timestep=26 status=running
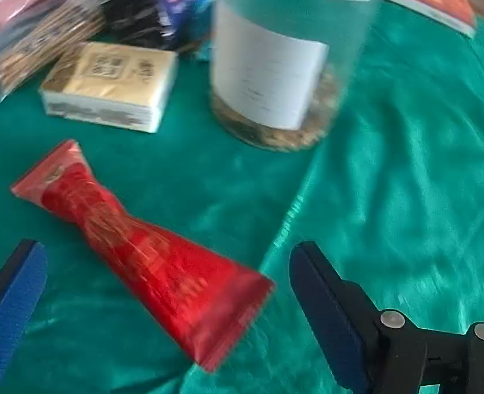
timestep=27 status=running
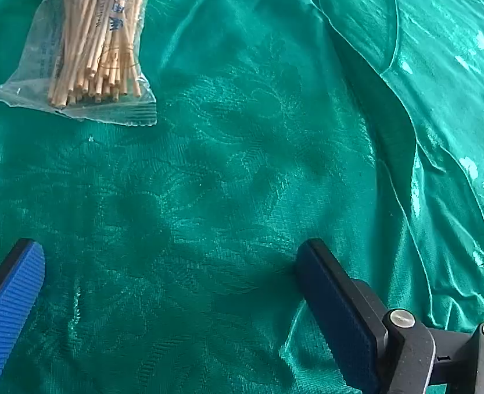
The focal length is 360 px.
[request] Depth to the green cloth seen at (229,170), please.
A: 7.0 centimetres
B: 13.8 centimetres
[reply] B
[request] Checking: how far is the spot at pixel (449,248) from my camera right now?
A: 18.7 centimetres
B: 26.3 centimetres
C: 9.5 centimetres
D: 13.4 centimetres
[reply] D
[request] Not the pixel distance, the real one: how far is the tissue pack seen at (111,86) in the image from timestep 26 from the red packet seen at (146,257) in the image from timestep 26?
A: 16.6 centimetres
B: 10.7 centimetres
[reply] B
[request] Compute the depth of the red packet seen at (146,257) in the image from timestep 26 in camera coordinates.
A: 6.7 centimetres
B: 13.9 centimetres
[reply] B
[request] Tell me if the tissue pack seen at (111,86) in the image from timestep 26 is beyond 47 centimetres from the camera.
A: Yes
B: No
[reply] B
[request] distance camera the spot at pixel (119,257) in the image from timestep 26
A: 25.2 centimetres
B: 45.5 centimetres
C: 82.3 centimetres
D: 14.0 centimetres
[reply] D
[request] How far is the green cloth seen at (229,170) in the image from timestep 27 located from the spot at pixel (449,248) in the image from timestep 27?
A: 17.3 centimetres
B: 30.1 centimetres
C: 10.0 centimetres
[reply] C
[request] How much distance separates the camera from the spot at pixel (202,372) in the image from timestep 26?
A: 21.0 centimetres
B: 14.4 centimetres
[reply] B
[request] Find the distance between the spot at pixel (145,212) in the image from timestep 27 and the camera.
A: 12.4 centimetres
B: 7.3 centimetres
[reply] A
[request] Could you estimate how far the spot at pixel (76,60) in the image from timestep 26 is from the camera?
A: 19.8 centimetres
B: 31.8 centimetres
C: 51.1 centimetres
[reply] A
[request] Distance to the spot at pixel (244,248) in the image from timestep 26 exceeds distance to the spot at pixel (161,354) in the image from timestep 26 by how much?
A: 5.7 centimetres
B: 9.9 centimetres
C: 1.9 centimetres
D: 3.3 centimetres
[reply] D
